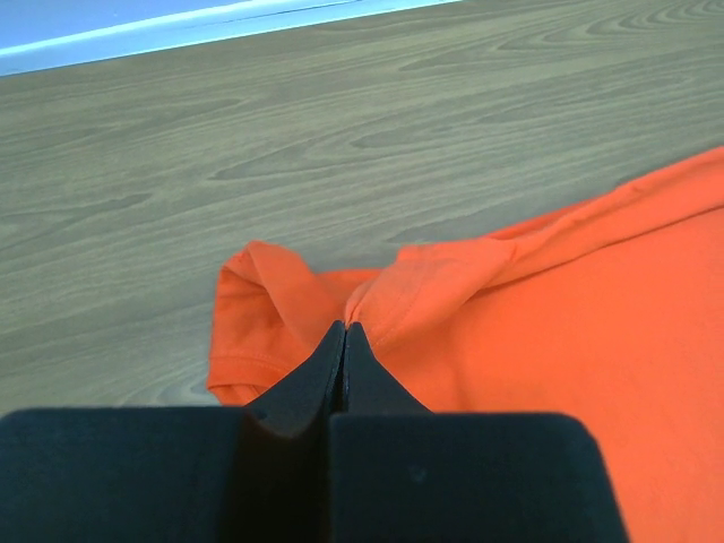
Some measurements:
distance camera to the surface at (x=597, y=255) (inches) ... 13.7
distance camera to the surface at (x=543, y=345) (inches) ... 12.8
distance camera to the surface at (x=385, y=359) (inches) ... 12.5
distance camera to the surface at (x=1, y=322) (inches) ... 12.8
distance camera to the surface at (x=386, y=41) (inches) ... 16.4
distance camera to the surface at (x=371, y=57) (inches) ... 16.1
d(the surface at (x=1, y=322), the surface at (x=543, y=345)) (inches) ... 15.8
